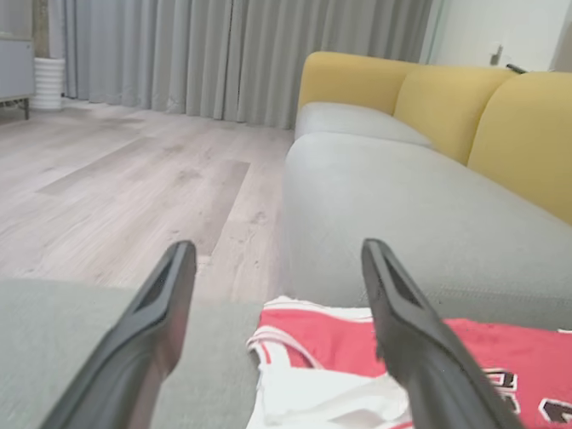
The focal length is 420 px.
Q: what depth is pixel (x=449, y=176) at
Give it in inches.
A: I'd estimate 41.8 inches.
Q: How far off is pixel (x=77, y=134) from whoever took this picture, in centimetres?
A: Looks like 242.1 centimetres.
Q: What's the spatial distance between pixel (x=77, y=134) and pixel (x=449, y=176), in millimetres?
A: My estimate is 2167 millimetres.
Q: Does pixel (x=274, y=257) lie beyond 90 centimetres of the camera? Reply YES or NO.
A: YES
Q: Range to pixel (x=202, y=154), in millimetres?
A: Its depth is about 2417 millimetres.
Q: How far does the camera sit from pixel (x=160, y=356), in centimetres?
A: Somewhere near 7.7 centimetres.
